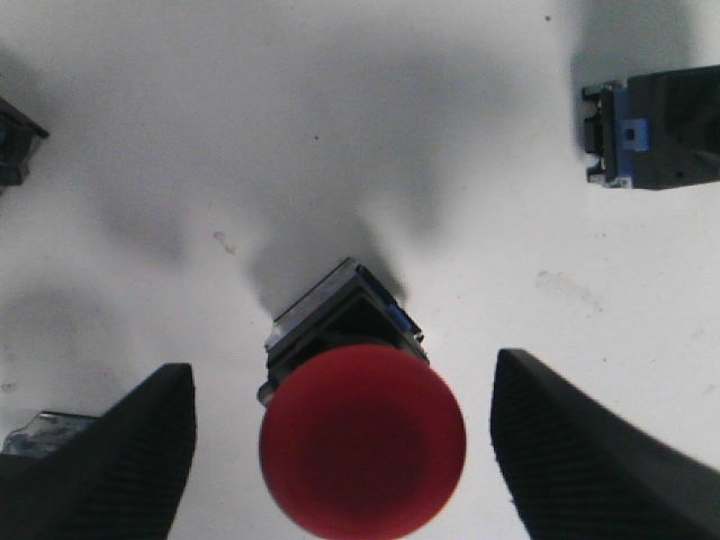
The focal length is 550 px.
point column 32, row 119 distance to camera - 0.17 m
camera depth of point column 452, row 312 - 0.18 m
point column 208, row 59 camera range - 0.17 m
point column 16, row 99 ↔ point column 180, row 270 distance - 0.07 m
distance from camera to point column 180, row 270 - 0.18 m
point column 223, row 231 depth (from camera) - 0.18 m
